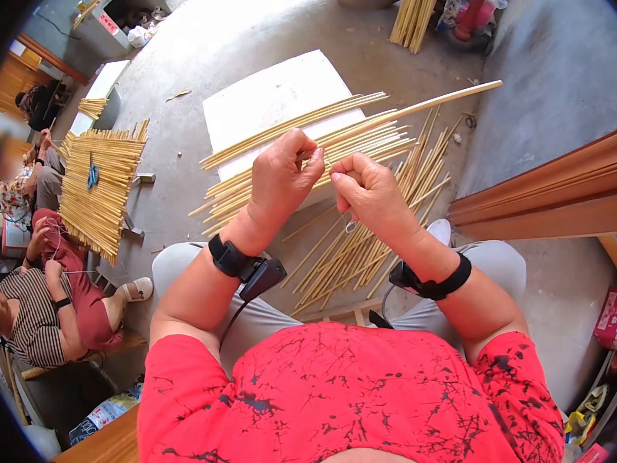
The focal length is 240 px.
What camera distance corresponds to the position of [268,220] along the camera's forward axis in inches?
10.50

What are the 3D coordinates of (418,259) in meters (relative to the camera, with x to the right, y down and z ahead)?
(0.122, 0.032, 0.245)

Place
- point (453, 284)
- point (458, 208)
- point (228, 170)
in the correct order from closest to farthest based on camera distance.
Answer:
1. point (453, 284)
2. point (228, 170)
3. point (458, 208)

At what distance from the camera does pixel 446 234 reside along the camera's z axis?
2.260 feet

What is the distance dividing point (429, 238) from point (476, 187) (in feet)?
1.75

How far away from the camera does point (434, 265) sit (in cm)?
23.9

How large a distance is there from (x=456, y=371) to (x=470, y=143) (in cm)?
89.1

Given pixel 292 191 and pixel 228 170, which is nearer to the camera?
pixel 292 191

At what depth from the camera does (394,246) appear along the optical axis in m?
0.26

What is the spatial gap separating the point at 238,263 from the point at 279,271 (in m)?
0.05

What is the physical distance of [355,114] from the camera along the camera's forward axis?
550mm

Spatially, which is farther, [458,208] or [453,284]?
[458,208]

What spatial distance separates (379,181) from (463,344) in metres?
0.28

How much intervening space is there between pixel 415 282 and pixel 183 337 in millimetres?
304

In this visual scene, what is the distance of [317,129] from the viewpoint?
558 mm

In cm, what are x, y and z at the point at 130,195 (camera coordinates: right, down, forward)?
(-84.8, -16.7, 88.1)

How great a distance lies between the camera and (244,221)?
0.906 feet

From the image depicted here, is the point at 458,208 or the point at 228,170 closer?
the point at 228,170

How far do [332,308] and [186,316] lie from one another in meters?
0.56

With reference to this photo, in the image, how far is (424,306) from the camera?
0.40 metres

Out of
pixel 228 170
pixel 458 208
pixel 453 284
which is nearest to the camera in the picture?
pixel 453 284

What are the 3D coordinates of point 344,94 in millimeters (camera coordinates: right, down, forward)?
(91, -367, 555)

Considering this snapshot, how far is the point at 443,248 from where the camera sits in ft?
0.78
